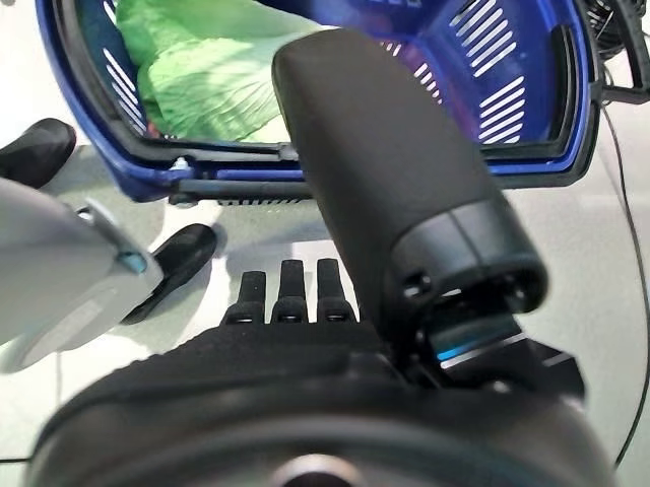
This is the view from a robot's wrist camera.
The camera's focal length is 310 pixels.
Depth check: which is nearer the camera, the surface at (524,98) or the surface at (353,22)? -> the surface at (524,98)
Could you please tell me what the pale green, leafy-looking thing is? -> It looks like a cabbage or a similar leafy vegetable.
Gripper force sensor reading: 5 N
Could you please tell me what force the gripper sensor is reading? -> The gripper force sensor is reading 5 N.
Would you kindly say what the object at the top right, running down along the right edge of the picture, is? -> It is a thin black cable lying on the floor.
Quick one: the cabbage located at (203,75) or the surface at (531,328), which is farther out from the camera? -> the surface at (531,328)
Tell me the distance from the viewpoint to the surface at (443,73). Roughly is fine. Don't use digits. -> seventeen inches
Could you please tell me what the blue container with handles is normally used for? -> Carrying shopping or other items
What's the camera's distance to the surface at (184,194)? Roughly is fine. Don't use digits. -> eight inches
